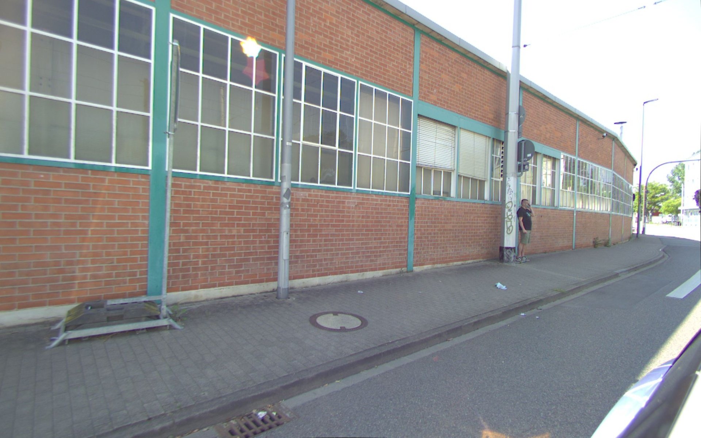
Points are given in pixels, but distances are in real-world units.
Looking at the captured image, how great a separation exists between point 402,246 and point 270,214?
3176 mm

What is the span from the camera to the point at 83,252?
414 centimetres

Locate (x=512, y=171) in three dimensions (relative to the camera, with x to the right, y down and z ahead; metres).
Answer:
(4.46, -1.13, 9.70)

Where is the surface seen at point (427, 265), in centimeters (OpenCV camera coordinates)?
(186, 111, 819)

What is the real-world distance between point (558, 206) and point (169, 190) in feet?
42.3

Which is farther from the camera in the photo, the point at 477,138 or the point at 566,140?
the point at 566,140

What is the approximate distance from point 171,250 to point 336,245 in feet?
9.08

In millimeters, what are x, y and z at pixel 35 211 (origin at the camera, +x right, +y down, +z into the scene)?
(-3291, -39, 3846)

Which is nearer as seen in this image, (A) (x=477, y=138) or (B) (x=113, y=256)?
(B) (x=113, y=256)

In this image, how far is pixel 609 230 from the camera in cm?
1707

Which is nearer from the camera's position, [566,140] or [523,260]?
[523,260]

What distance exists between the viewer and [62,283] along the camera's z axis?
4006mm

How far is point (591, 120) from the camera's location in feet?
48.6

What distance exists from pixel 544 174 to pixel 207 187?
11583 millimetres

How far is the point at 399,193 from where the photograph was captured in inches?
296

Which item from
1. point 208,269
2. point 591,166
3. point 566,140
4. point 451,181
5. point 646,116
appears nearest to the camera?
point 208,269

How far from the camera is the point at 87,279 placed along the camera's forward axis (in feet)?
13.6

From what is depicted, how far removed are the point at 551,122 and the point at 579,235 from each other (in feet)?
16.2

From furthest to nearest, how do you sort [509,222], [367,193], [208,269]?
[509,222] > [367,193] > [208,269]

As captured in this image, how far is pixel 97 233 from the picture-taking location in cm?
423

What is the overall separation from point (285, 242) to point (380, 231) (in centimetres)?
244

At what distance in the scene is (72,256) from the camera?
13.4ft

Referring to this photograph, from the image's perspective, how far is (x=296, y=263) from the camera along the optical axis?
5.97 meters
